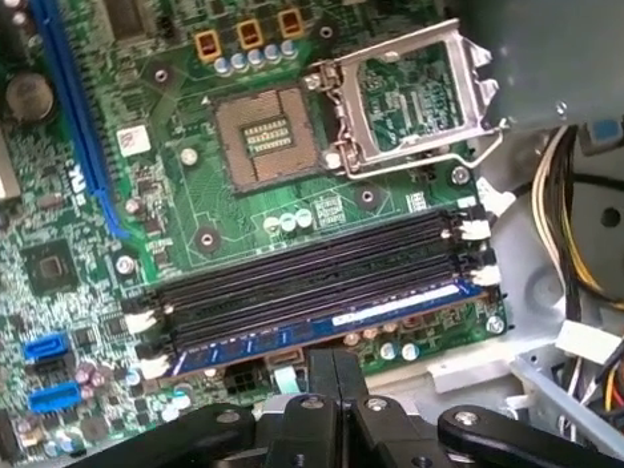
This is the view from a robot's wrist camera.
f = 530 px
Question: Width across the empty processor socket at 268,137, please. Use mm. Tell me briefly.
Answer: The empty processor socket at 268,137 measures 40mm across.

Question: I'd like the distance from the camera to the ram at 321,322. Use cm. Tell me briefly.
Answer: The camera is separated from the ram at 321,322 by 23cm.

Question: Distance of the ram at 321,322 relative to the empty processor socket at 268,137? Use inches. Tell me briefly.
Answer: The estimated distance from the ram at 321,322 to the empty processor socket at 268,137 is 3in.

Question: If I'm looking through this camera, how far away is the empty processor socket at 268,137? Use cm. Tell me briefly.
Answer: The range from the camera to the empty processor socket at 268,137 is 23cm.

